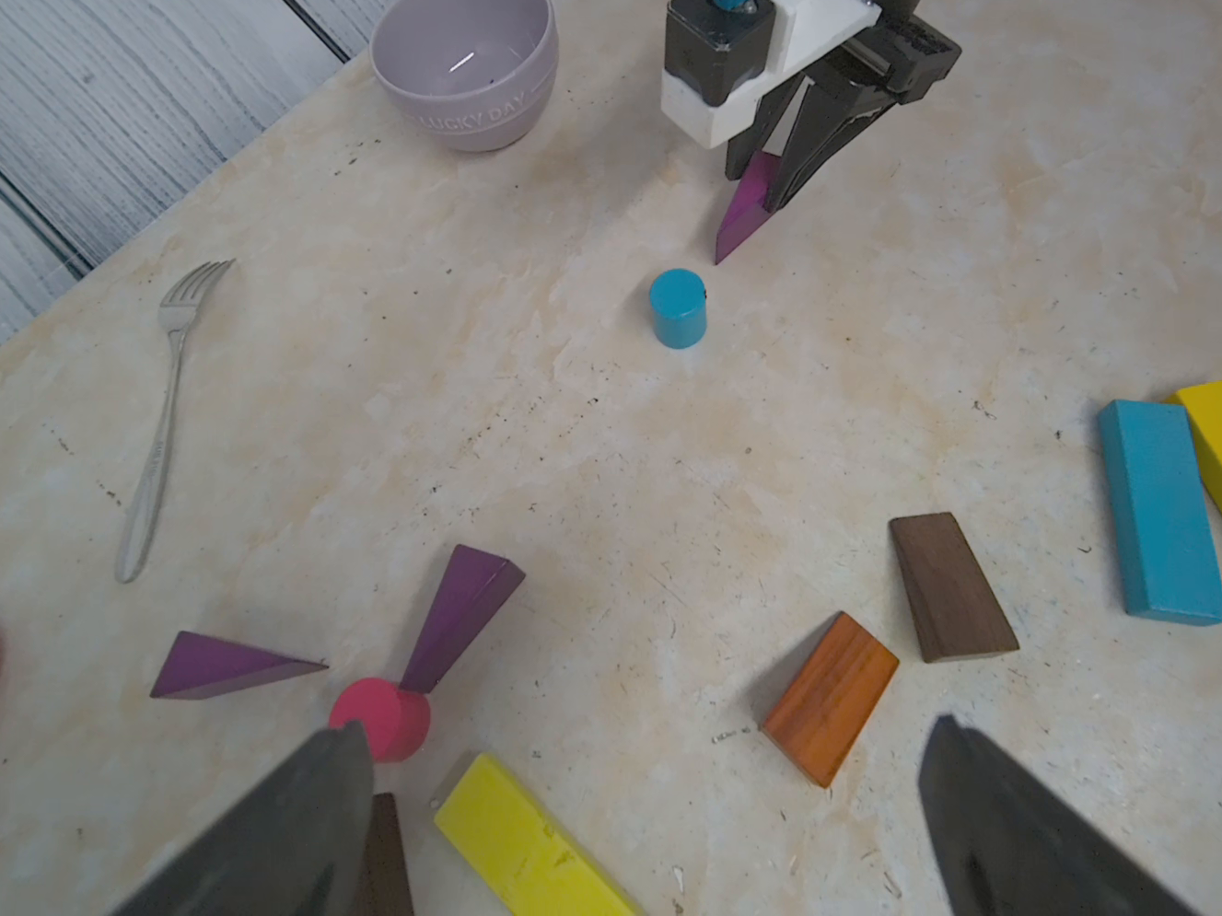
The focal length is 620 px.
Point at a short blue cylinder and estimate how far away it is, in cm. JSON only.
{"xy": [679, 309], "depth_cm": 30.5}
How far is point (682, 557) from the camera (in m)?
0.284
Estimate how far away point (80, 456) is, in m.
0.340
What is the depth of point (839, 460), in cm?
29.6
